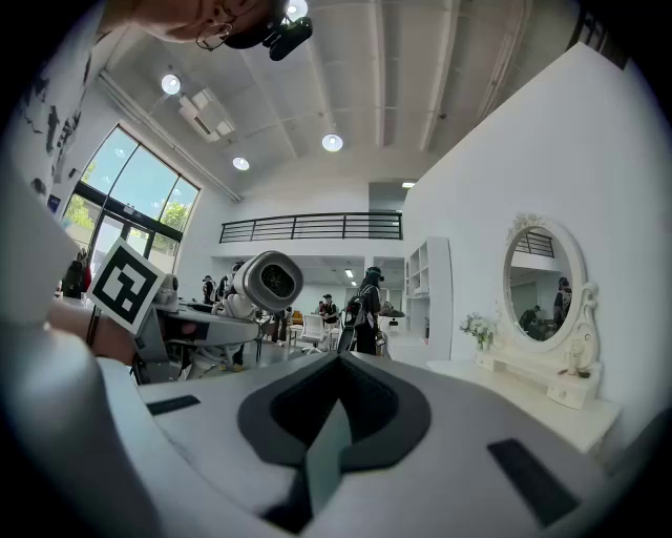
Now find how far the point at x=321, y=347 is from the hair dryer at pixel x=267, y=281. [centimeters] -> Estimated: 380 cm.
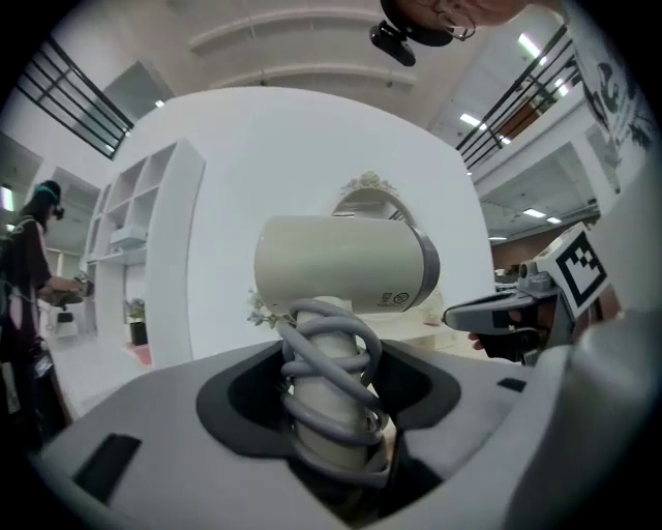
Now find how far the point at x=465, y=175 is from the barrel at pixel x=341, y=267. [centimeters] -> Estimated: 145 cm.
